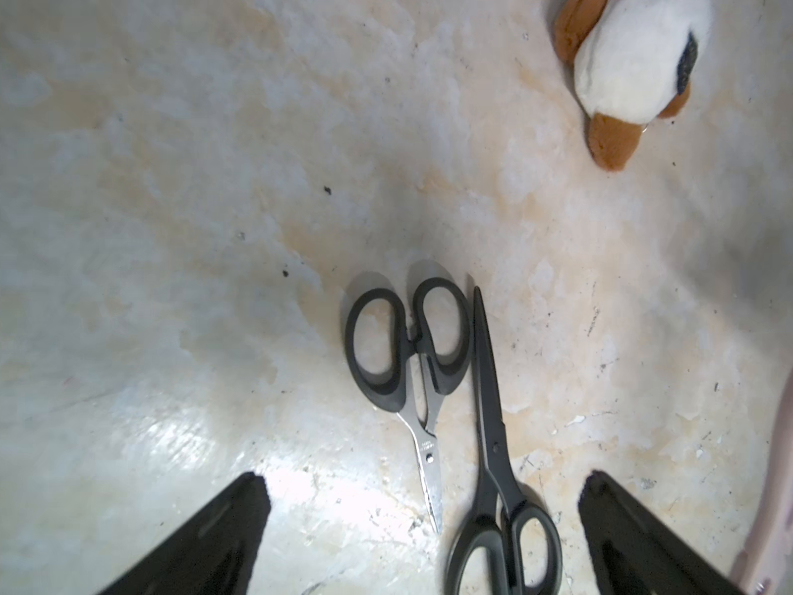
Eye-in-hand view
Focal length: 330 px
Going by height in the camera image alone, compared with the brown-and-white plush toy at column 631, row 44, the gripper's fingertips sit lower.
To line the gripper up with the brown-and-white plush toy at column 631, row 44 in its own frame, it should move 8.7 cm to the right and 11.5 cm up.
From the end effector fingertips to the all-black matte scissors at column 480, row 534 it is 9.1 cm.
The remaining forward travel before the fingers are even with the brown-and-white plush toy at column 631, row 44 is 11.4 cm.
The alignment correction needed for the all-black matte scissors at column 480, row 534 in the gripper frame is 2.3 cm to the right and 8.1 cm down.
